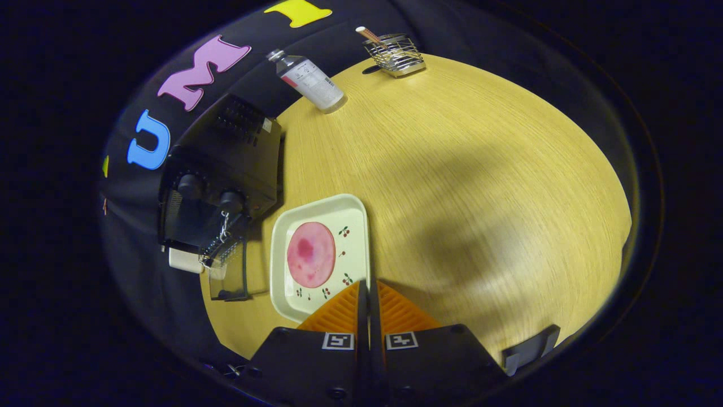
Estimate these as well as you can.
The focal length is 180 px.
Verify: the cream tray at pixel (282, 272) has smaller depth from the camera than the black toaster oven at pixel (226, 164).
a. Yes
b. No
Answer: b.
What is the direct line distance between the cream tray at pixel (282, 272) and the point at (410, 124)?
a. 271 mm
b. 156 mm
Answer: a.
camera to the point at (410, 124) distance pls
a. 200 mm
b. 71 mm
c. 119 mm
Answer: a.
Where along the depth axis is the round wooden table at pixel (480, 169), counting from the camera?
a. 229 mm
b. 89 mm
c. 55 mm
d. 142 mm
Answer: d.
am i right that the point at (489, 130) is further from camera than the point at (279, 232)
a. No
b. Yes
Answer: a.
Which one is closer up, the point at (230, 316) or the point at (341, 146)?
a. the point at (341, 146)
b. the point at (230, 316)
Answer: a.
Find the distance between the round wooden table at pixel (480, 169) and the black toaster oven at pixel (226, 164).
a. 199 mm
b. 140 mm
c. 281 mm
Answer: c.
